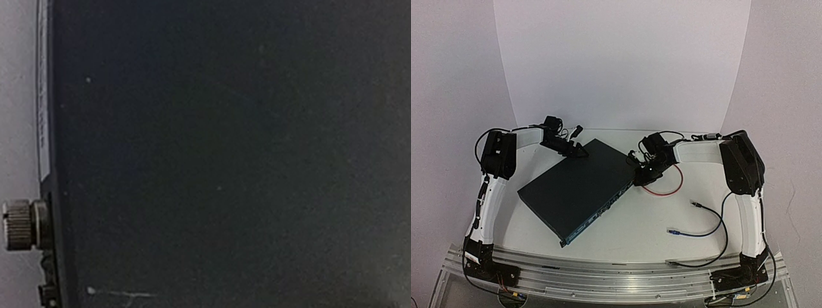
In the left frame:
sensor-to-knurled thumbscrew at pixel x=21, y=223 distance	91 millimeters
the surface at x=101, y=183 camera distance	84 millimeters
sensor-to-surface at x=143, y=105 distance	91 millimeters
